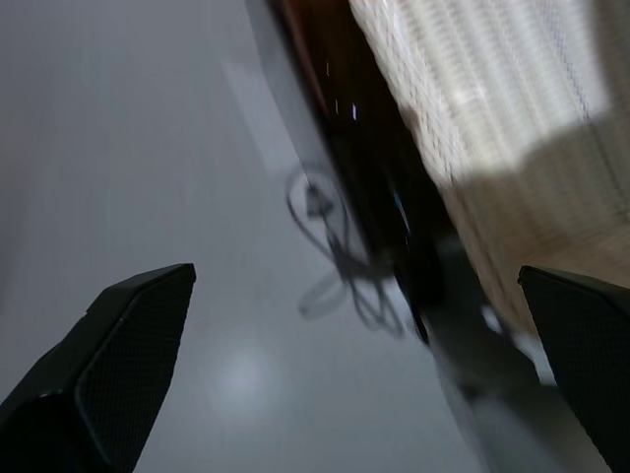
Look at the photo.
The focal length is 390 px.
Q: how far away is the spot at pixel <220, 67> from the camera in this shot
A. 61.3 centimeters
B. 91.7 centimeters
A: A
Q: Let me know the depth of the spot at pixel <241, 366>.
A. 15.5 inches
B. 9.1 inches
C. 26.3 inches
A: C
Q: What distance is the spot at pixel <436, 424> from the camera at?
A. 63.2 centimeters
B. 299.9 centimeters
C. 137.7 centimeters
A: A
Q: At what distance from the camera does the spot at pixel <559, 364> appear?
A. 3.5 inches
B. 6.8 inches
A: A
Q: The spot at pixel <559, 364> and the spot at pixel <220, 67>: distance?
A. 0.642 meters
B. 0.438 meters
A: A
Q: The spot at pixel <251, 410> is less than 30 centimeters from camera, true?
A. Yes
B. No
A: B
